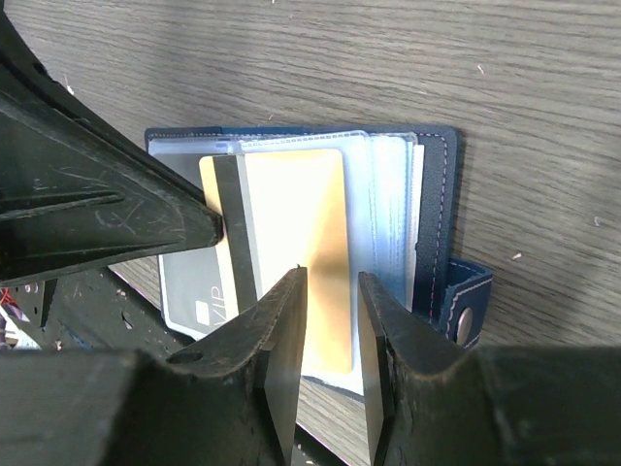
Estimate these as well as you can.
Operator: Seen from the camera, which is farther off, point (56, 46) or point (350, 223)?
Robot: Point (56, 46).
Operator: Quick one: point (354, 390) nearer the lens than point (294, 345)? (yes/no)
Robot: No.
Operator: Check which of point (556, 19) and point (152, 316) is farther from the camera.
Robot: Point (152, 316).
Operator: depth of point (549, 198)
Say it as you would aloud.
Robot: Five inches.
